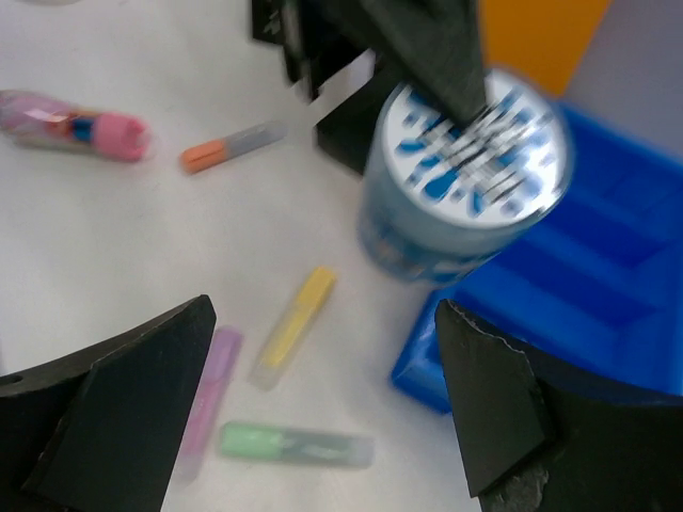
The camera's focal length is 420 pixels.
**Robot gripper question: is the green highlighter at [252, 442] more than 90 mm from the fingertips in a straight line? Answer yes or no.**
yes

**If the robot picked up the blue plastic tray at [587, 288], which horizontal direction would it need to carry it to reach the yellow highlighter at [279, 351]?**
left

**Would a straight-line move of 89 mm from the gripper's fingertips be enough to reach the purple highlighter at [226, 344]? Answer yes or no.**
no

